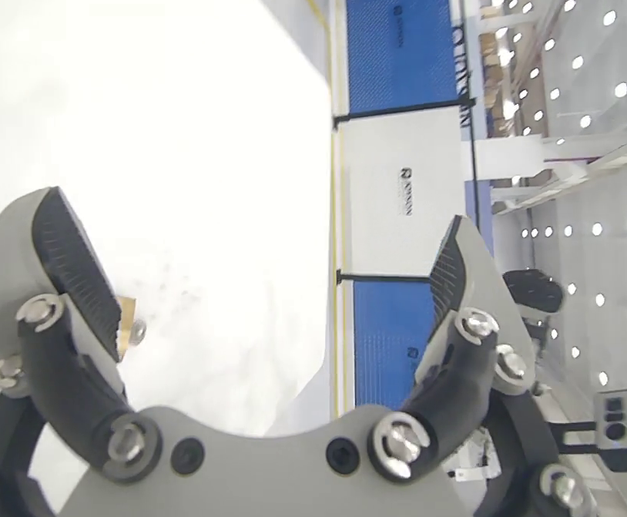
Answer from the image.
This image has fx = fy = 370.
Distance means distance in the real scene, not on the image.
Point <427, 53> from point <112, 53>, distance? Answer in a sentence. The real-world distance between point <427, 53> and point <112, 53> is approximately 3.24 m.
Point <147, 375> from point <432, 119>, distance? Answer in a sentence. The real-world distance between point <147, 375> and point <432, 119> is approximately 3.11 m.
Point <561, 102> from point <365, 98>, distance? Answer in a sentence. The real-world distance between point <561, 102> and point <365, 98> is approximately 4.75 m.
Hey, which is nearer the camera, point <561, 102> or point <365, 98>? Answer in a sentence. Of the two, point <561, 102> and point <365, 98>, the one nearest the camera is point <365, 98>.
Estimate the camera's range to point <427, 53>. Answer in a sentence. From the look of it, point <427, 53> is 2.88 m from the camera.
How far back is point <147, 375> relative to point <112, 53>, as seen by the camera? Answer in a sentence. Subtracting the depth of point <112, 53> from that of point <147, 375> gives 0.08 m.
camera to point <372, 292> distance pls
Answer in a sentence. From the viewpoint of this photo, point <372, 292> is 3.31 m away.
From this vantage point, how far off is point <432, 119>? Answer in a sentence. Looking through the camera, point <432, 119> is about 2.94 m away.
